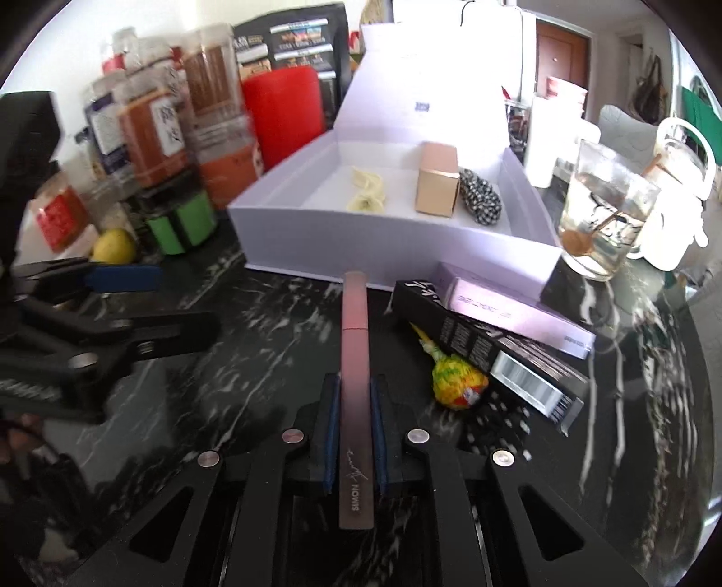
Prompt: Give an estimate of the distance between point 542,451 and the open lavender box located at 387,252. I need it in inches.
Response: 5.8

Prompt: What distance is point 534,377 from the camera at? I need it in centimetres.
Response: 9.1

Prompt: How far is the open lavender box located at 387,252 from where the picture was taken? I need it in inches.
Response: 6.5

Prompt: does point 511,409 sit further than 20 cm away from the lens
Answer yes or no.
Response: No.

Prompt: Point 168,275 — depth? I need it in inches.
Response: 8.9

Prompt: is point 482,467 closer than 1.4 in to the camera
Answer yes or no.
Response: No.

